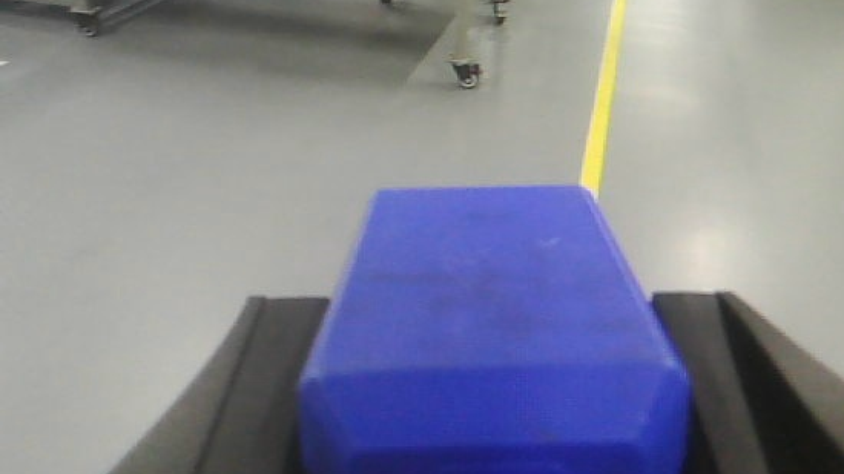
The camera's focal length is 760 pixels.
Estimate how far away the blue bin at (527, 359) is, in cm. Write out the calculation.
Physical size ≈ 3.9 cm
Endpoints: (309, 359), (679, 359)
Apparent size = 679 − 309 = 370 px
Distance from the camera = focal length × physical size / apparent size = 760 × 3.9 / 370 = 8.0 cm
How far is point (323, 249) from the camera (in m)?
1.794
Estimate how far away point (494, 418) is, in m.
0.075
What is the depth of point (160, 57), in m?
2.740
